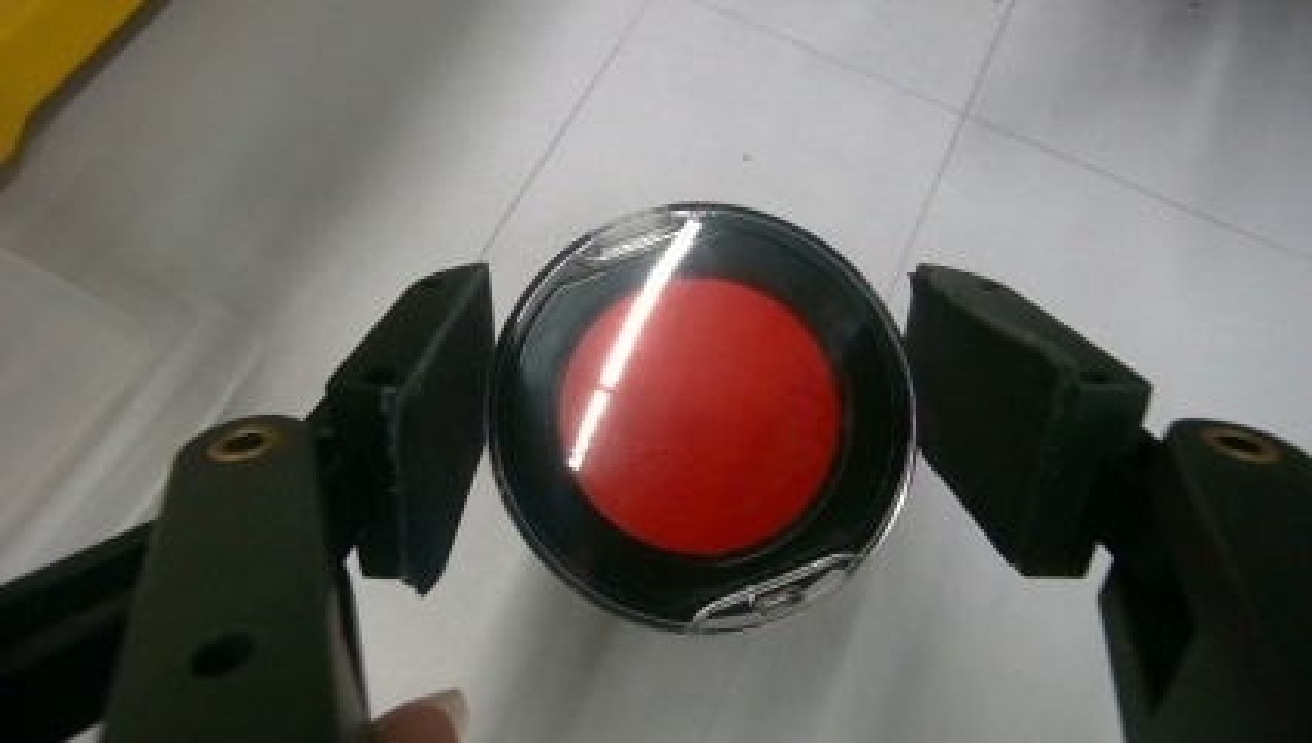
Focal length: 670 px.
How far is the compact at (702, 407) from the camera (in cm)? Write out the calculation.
Physical size ~ 5.6 cm
Opposite edges: (702, 205), (702, 630)
Size in the image = 630 - 205 = 425 px
Distance = focal length * physical size / size in the image = 670 * 5.6 / 425 = 8.8 cm
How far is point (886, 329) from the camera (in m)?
0.090
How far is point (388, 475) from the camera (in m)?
0.073
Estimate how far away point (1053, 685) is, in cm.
13.8
